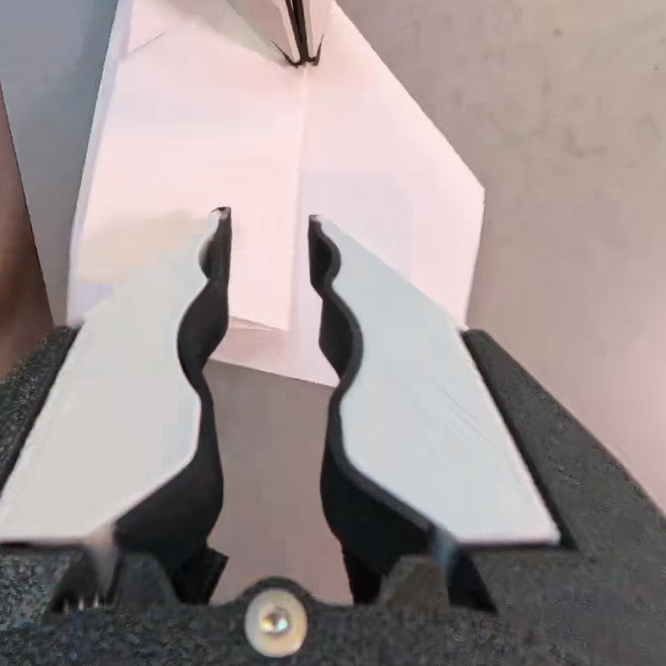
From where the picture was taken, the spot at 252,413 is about 182 millimetres away.
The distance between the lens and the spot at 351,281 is 110 millimetres.
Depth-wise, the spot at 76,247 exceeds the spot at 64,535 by 115 millimetres.
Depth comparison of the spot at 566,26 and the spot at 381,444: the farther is the spot at 566,26.
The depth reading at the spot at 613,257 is 195 millimetres.
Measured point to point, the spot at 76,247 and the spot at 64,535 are 140 millimetres apart.
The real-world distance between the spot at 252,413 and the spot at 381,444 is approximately 110 millimetres.
